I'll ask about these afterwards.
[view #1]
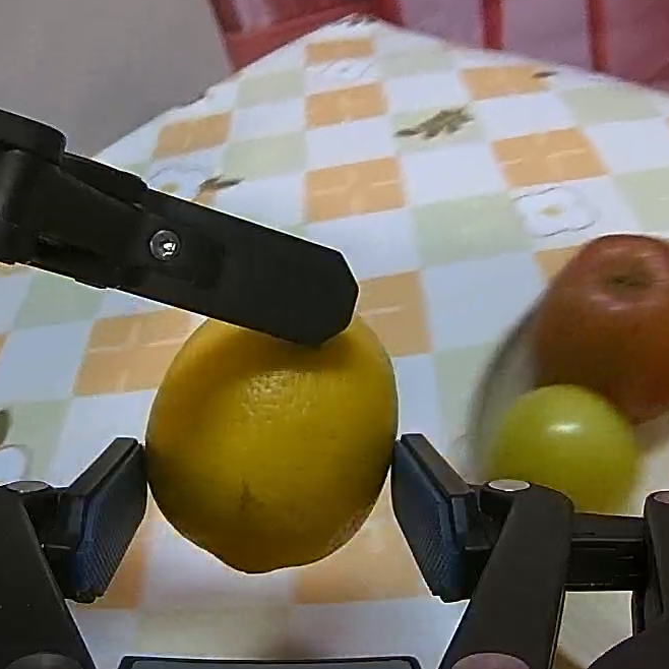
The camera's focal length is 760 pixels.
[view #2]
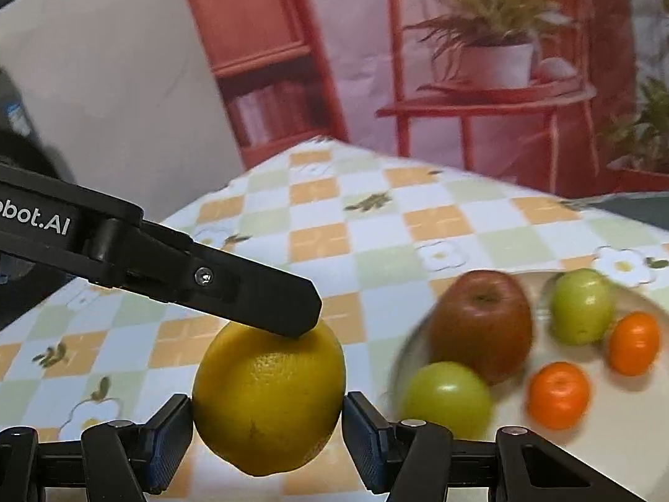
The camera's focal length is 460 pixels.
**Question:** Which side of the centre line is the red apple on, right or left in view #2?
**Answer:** Right.

